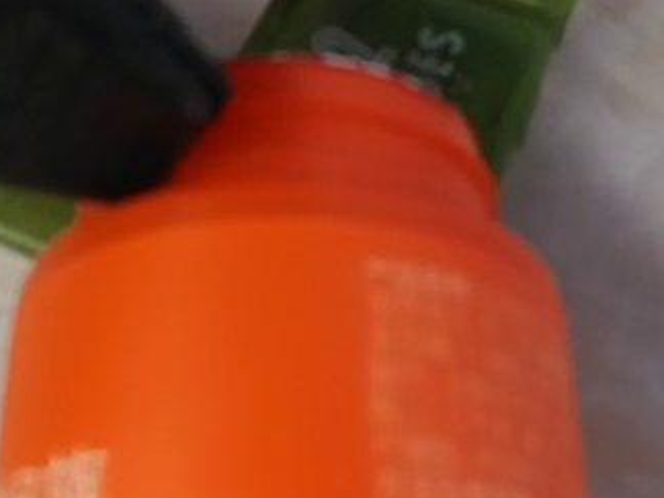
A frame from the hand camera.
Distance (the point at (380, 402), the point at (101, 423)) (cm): 1.9
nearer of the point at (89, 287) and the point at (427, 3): point at (89, 287)
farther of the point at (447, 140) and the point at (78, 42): point at (447, 140)
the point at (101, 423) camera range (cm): 7.1
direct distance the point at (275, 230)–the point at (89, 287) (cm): 1.5
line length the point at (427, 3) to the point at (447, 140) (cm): 5.6
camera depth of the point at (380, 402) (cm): 6.9
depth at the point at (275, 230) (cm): 7.4
